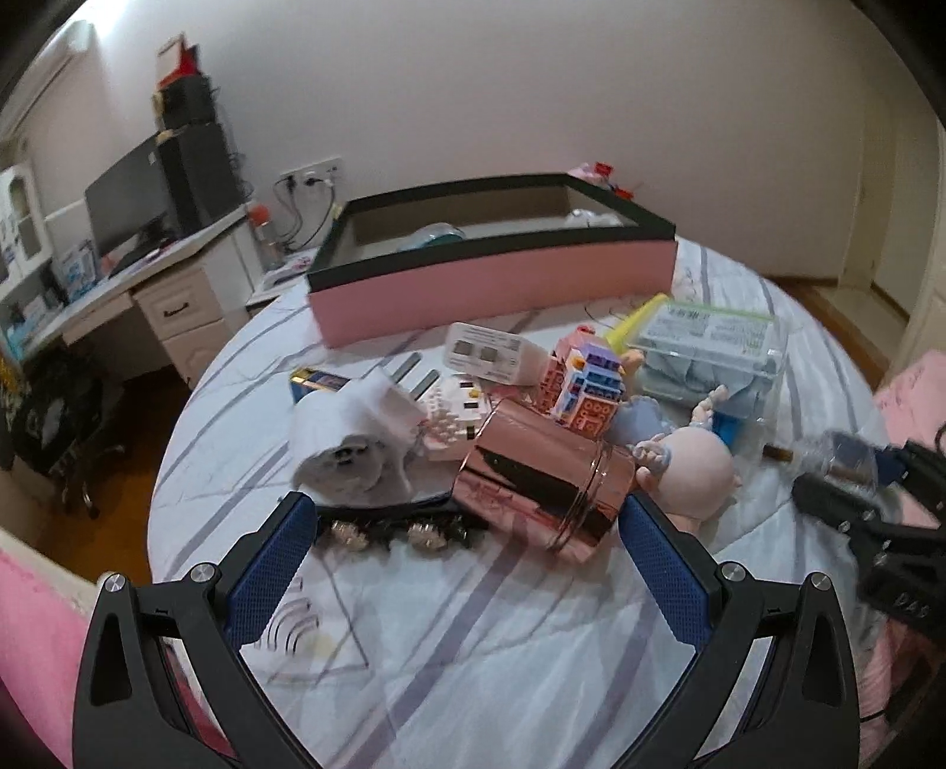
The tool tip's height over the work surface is 20 mm.
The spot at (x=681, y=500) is 19 mm above the work surface.
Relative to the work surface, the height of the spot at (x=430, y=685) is 0 mm.
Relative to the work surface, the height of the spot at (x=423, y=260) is 47 mm.
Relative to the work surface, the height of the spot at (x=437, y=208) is 28 mm.
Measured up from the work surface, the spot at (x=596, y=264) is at 28 mm.
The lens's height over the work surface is 132 mm.
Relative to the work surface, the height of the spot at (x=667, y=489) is 21 mm.
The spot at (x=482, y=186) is 48 mm above the work surface.
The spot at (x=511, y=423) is 46 mm above the work surface.
